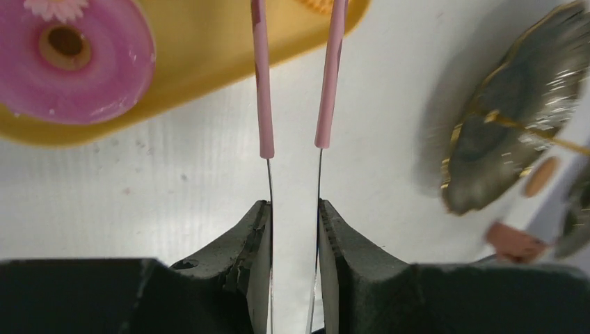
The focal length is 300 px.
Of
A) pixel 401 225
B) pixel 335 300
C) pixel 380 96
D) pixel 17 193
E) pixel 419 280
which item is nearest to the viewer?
pixel 419 280

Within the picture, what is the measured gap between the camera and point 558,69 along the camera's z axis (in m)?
0.33

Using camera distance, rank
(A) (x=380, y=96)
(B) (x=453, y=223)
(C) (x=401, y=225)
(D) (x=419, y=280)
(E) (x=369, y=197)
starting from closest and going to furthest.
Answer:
(D) (x=419, y=280), (A) (x=380, y=96), (E) (x=369, y=197), (C) (x=401, y=225), (B) (x=453, y=223)

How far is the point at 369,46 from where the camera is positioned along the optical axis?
0.23 metres

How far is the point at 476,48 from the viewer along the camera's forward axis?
28.6cm

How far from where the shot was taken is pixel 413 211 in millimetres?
397

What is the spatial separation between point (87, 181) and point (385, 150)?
24.8cm

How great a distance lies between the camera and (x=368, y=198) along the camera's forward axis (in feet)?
1.08

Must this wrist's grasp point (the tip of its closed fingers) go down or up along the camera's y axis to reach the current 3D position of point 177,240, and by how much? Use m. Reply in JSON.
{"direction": "down", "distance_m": 0.035}

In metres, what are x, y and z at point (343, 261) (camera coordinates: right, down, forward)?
(0.011, 0.023, 0.075)

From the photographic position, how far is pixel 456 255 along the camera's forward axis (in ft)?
1.89

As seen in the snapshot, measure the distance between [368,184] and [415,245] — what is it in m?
0.20

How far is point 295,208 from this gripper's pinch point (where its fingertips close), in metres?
0.13

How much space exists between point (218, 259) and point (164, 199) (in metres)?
0.15

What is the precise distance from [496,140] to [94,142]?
41.2cm

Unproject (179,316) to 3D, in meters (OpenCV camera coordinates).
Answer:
(-0.017, 0.020, 0.042)

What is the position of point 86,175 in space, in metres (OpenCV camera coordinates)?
(-0.124, 0.003, 0.173)

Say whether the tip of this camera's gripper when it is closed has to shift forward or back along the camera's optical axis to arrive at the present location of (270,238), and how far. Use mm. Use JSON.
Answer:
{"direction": "back", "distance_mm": 23}

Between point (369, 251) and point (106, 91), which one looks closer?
point (369, 251)

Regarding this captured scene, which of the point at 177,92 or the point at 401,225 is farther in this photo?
the point at 401,225

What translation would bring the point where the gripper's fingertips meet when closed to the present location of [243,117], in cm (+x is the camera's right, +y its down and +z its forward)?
(-3.6, -5.4, 5.6)

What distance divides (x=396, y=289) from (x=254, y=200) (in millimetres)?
214

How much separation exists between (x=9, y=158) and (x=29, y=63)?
6.7 cm

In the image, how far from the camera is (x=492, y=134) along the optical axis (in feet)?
1.18

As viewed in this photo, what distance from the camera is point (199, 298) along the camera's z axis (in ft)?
0.15

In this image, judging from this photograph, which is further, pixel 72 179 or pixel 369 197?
pixel 369 197

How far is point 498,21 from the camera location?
281 millimetres
